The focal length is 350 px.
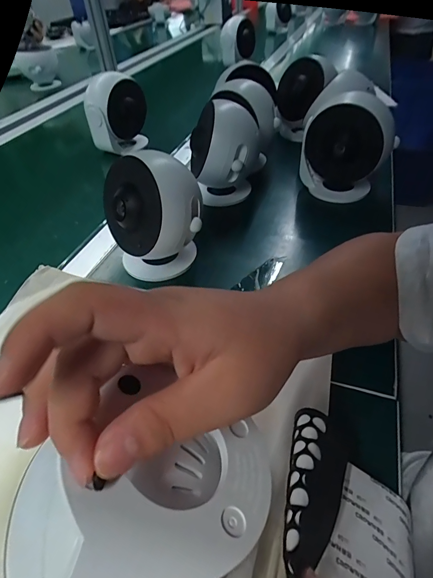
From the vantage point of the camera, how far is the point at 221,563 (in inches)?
4.96

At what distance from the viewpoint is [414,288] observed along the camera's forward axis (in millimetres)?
245

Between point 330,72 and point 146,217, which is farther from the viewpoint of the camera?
point 330,72

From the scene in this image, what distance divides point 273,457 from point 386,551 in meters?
0.085

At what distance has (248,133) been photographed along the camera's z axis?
47.3 centimetres

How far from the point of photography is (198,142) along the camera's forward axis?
1.610ft

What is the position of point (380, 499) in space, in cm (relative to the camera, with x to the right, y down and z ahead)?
(10.8, 13.9, 23.1)

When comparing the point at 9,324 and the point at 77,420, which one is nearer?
the point at 77,420

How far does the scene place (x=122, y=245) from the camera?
404 millimetres

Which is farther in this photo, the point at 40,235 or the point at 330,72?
the point at 330,72

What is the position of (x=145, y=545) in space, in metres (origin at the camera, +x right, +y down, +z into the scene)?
(-0.025, 0.090, 0.123)

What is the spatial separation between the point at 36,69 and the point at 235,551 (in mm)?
1314

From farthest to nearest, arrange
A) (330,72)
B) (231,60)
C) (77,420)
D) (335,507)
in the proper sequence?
(231,60), (330,72), (335,507), (77,420)

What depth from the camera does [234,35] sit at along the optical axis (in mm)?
1112

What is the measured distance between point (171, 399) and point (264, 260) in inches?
12.86

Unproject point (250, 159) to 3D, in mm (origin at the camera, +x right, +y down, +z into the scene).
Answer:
(49, -185, 503)

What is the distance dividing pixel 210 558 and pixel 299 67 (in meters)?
0.752

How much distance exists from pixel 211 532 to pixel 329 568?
0.093 metres

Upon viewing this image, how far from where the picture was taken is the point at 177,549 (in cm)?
12.5

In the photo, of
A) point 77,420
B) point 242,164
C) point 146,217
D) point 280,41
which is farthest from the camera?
point 280,41

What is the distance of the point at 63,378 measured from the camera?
122mm

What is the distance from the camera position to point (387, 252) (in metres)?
0.273

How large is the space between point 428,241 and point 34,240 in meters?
0.488
